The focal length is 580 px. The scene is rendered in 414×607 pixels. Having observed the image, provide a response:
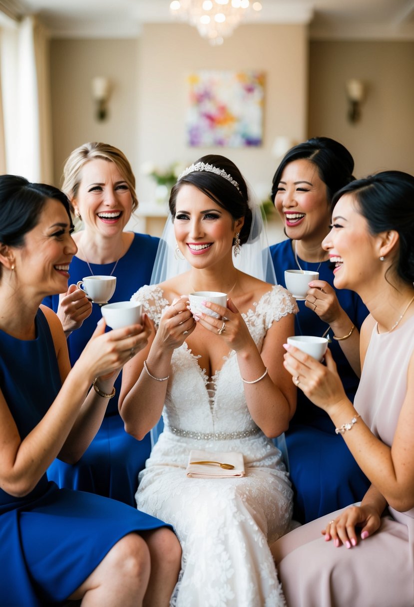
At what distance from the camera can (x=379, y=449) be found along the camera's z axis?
68.7 inches

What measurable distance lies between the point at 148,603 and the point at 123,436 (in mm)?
835

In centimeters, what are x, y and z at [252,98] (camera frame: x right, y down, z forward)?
(63, -285, 800)

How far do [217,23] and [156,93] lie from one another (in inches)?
81.1

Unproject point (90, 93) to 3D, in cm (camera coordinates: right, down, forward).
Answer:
(-173, -313, 859)

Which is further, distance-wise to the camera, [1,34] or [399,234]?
[1,34]

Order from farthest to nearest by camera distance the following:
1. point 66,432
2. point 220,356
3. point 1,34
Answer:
point 1,34 → point 220,356 → point 66,432

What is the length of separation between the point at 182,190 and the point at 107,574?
154cm

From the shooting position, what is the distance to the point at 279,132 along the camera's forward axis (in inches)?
316

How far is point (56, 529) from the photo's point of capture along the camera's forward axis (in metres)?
1.71

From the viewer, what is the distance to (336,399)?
1.76m

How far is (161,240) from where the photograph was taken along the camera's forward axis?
3018 mm

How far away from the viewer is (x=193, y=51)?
7.91 meters

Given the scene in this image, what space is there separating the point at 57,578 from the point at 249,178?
6997mm

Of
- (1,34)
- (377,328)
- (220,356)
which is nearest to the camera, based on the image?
(377,328)

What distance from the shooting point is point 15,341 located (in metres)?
1.87

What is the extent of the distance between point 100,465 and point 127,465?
0.11 m

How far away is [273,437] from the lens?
2.36m

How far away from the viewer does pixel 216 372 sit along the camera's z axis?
2463 millimetres

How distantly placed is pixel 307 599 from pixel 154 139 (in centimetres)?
710

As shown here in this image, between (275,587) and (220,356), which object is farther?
(220,356)

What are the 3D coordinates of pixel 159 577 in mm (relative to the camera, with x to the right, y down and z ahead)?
(-153, 877, 1844)

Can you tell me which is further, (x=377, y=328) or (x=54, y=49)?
(x=54, y=49)
